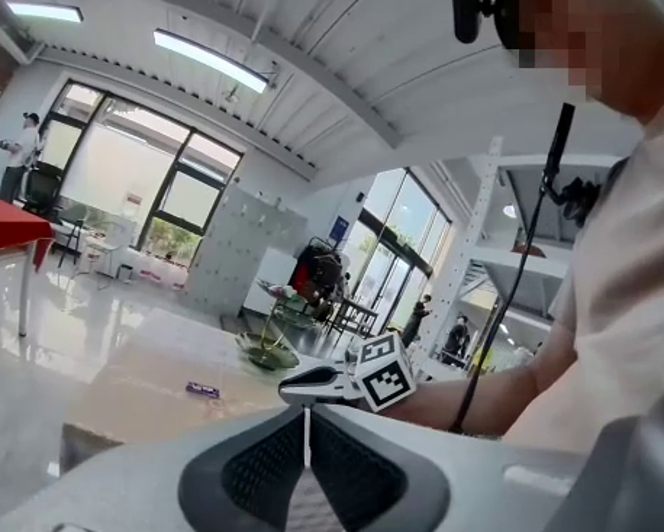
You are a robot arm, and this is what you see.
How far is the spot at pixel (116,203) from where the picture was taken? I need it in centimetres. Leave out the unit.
255.3
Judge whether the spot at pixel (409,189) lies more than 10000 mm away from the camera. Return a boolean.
False
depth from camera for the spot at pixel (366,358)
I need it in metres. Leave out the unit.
0.284
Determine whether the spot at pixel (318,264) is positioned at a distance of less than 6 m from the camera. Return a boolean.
True
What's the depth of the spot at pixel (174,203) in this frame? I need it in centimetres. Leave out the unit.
306.0
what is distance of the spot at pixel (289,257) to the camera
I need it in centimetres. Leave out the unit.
342.7
